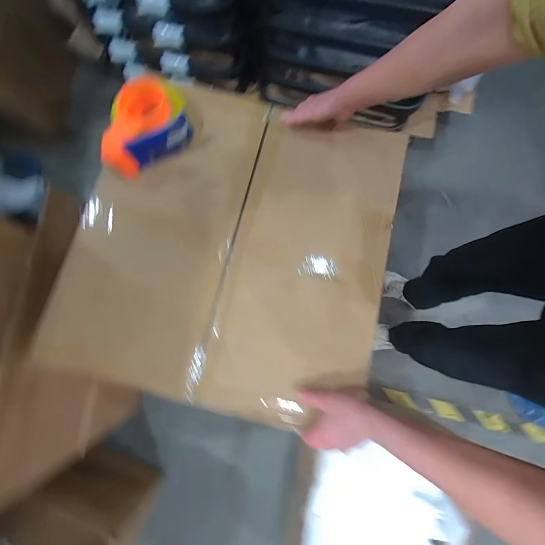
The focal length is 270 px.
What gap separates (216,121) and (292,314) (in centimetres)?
37.7

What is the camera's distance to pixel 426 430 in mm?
822

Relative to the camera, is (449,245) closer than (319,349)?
No

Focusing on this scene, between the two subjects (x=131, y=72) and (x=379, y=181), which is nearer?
(x=379, y=181)

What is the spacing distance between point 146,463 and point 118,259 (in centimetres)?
73.7

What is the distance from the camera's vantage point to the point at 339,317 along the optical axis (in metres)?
0.452

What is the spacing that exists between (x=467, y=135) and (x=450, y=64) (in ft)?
3.204

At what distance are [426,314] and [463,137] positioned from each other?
0.710 metres

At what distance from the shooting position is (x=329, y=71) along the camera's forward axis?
856 millimetres

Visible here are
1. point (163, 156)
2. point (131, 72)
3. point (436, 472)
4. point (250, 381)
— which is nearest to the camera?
point (436, 472)

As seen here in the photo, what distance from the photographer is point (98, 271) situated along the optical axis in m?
0.509

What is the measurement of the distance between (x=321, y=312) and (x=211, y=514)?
0.836 meters

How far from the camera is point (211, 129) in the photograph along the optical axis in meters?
0.493

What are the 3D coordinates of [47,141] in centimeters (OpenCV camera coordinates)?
(-96.4, -56.1, 115.3)

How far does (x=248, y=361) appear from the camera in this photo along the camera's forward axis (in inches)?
17.06

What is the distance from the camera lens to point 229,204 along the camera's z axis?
50.5 centimetres

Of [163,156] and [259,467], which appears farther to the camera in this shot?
[259,467]

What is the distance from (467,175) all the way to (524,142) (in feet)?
0.816

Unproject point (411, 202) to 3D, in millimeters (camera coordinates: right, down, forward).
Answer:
(549, -276, 1060)

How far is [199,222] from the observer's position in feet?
1.663

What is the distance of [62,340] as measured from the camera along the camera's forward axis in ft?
1.656

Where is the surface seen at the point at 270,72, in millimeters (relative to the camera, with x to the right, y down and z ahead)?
(-7, -724, 974)

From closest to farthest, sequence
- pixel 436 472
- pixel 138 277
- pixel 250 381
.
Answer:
pixel 436 472 < pixel 250 381 < pixel 138 277
